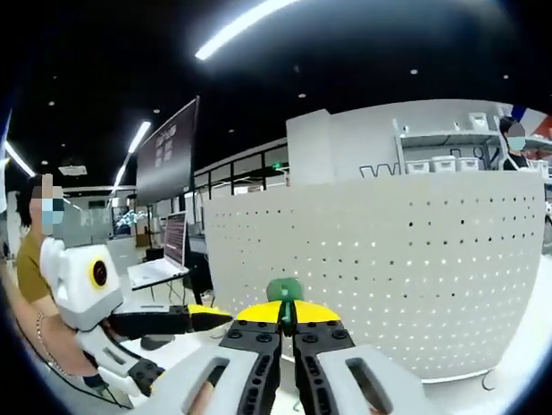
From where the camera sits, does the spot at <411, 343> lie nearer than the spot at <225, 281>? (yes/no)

Yes

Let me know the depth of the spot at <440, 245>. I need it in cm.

About 17.0 cm

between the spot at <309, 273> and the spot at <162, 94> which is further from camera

The spot at <162, 94>

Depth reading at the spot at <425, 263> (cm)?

About 18.3 cm

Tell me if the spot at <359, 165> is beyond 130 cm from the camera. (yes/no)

Yes

